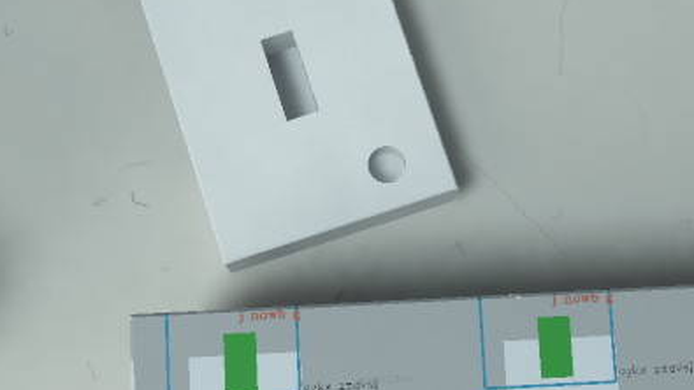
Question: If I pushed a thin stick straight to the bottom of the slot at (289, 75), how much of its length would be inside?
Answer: 1.3 cm.

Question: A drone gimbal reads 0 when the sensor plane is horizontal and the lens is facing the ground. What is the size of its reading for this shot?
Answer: 13 deg.

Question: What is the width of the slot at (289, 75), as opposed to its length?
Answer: 0.9 cm.

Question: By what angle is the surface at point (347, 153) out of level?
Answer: 0 deg.

